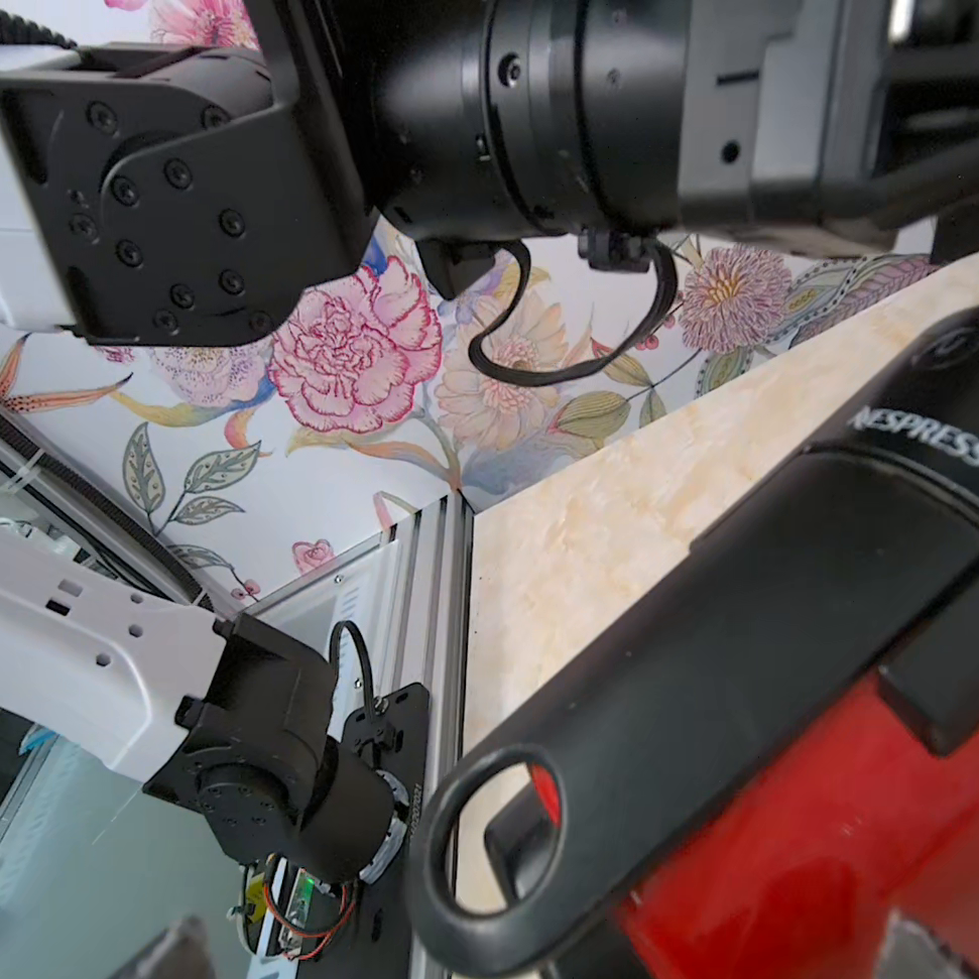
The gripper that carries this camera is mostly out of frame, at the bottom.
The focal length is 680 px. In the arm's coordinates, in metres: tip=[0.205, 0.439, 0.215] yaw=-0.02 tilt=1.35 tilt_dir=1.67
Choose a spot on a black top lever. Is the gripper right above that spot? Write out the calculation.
Black top lever: at (801, 629)
Going straight down, the gripper lands at: (546, 966)
Gap right in the image ≈ 0.047 m
Gap up in the image ≈ 0.035 m
Image right, in the arm's axes = (cos(yaw), sin(yaw)) = (cos(-0.02), sin(-0.02)) = (1.000, -0.020)
Image up, in the arm's axes = (-sin(yaw), cos(yaw)) = (0.020, 1.000)
Move = gap right * image right + gap up * image up = 0.047 * (1.000, -0.020) + 0.035 * (0.020, 1.000) = (0.048, 0.034) m
Goal = tip + move = (0.205, 0.439) + (0.048, 0.034) = (0.253, 0.473) m
Length of the move = sqrt(0.048^2 + 0.034^2) = 0.059 m
Lined up (within 0.02 m)? 0.059 >= 0.02, so no
